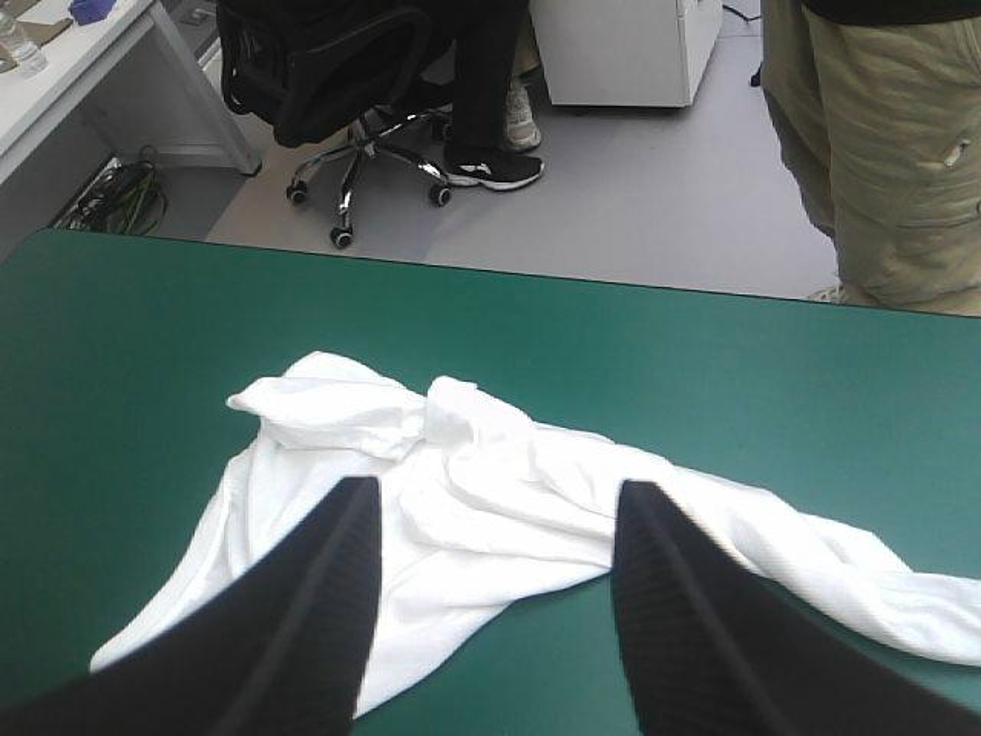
Operator: Along the approach axis only, how far from the fingertips to the T-shirt located at (491,523)? Reply in plain English.
Robot: It's 13.7 inches.
